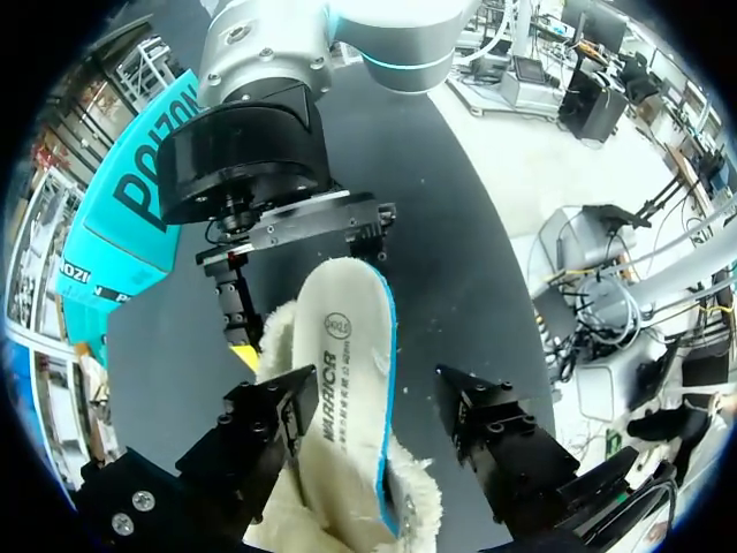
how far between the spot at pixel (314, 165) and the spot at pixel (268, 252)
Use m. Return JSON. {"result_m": 0.149}
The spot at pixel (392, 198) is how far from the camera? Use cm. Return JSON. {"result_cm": 22.0}
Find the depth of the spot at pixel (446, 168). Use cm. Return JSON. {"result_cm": 22.3}
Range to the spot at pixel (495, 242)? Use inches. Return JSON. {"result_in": 7.6}
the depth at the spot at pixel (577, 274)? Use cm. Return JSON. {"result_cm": 63.3}
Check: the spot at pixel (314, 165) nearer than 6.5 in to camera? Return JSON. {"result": true}
